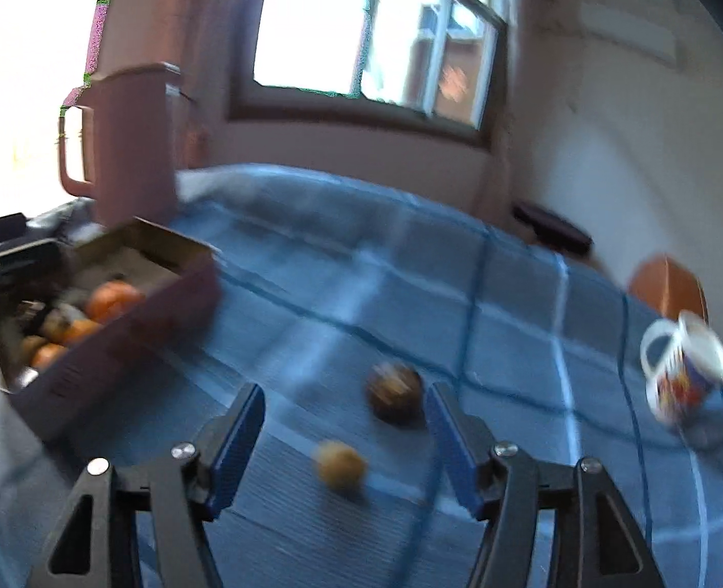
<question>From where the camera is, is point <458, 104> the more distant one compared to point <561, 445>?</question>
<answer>yes</answer>
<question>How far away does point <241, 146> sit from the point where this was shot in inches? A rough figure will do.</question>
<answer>41</answer>
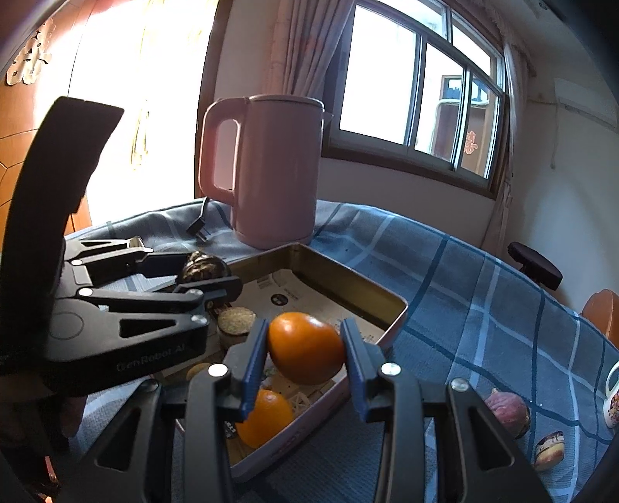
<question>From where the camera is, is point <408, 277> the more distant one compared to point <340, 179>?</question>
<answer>no</answer>
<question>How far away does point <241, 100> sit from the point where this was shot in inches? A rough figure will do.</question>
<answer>11</answer>
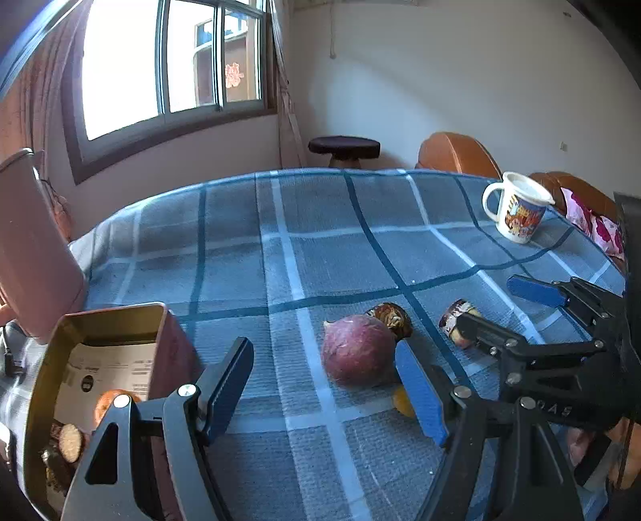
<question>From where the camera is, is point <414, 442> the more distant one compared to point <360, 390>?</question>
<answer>no</answer>
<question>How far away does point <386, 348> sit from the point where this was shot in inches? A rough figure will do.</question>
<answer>5</answer>
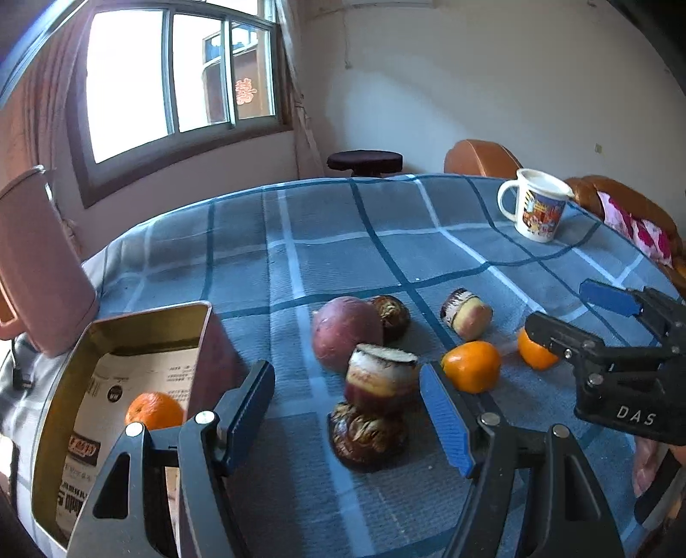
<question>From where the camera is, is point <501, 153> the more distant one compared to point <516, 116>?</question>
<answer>no</answer>
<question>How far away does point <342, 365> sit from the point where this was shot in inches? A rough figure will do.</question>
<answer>6</answer>
